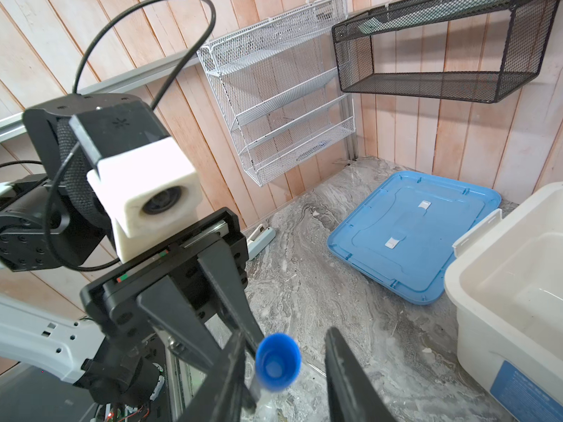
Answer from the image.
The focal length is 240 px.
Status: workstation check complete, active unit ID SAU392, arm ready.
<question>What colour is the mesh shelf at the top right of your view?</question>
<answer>Black</answer>
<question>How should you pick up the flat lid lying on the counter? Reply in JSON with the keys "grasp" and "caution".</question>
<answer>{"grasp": "Pinch the raised rim at one edge and lift it slowly", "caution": "Keep clear of the bin beside it and the racks on the wall"}</answer>
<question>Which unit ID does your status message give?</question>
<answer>SAU392</answer>
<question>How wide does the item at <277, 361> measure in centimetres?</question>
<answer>approx. 1.6 cm</answer>
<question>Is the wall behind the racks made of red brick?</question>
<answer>No, the wall has pale, wood-look vertical panels.</answer>
